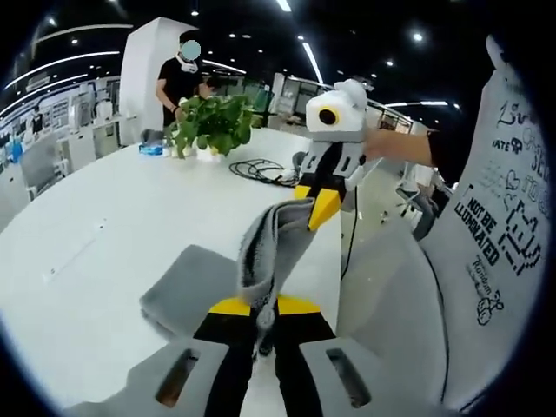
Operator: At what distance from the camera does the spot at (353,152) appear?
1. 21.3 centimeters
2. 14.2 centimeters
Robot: 1
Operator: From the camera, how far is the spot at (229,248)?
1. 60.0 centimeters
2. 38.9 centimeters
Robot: 2
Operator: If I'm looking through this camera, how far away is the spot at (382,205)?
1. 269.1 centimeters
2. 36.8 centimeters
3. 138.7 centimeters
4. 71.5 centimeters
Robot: 1
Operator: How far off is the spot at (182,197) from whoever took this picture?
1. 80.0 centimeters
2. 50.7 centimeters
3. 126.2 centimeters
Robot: 2
